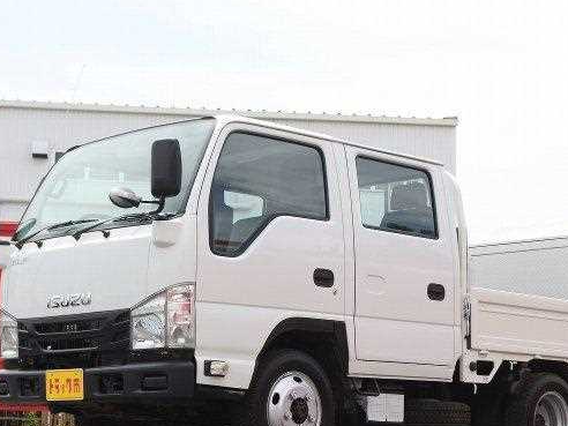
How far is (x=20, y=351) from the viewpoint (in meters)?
8.21

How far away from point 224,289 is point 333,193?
121cm

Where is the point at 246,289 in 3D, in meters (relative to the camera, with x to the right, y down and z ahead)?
(-0.23, 0.47, 7.58)

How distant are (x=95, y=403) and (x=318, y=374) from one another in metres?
1.43

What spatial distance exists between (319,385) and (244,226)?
1.16 meters

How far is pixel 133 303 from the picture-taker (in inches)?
292

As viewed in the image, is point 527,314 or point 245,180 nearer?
point 245,180

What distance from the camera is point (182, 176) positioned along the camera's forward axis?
762cm

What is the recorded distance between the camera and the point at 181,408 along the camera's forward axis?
25.1 ft

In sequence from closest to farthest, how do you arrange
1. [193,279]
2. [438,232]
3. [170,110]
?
1. [193,279]
2. [438,232]
3. [170,110]

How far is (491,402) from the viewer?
947 cm

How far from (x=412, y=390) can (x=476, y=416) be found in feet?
2.72

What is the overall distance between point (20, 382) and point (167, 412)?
3.51ft

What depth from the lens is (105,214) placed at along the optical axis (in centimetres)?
793

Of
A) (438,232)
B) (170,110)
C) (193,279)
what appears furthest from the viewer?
(170,110)

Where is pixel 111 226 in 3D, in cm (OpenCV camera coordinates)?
(-110, 9, 775)

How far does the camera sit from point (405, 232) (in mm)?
8705

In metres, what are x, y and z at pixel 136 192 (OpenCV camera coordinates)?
(-0.95, -0.13, 7.91)

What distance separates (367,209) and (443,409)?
179cm

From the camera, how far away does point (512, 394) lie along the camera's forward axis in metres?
9.37

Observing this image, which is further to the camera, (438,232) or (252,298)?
(438,232)

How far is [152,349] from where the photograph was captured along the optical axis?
7.34 m
